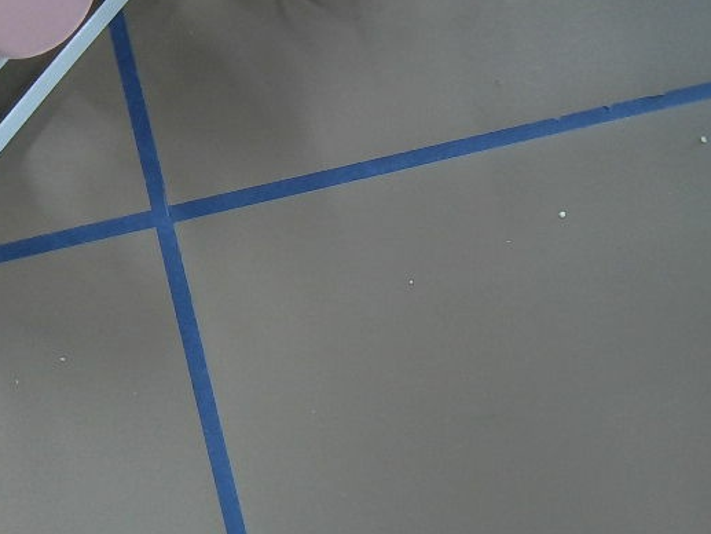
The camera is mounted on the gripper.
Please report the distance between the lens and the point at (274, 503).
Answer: 0.343 meters
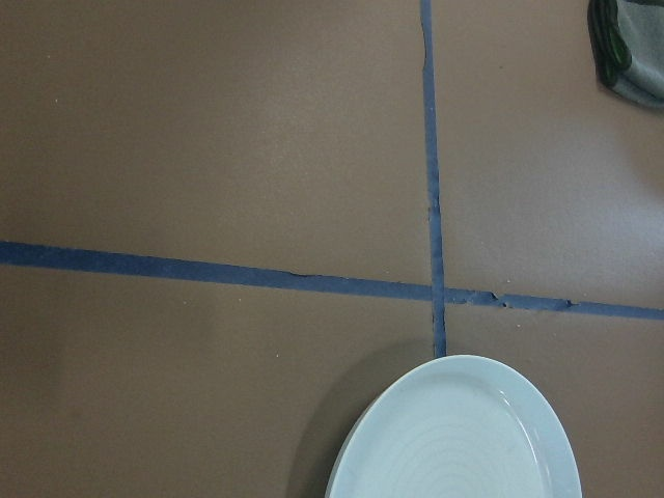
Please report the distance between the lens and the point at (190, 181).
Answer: 0.248 meters
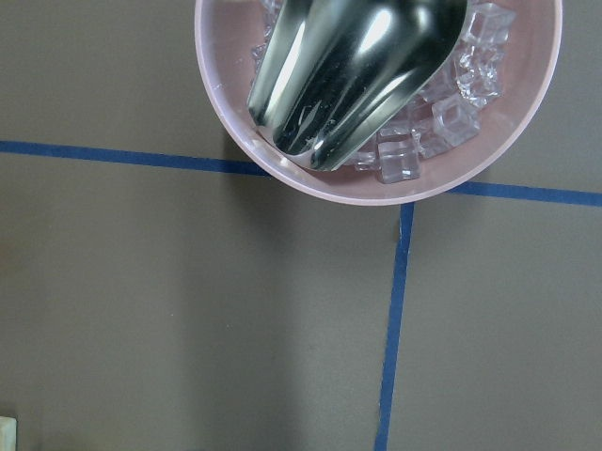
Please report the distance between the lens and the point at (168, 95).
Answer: 0.346 meters
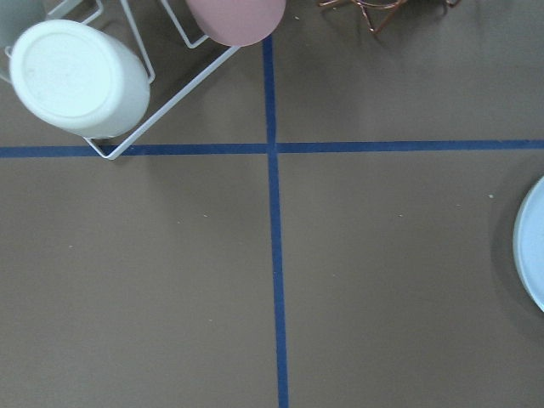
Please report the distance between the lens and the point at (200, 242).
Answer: 0.390 meters
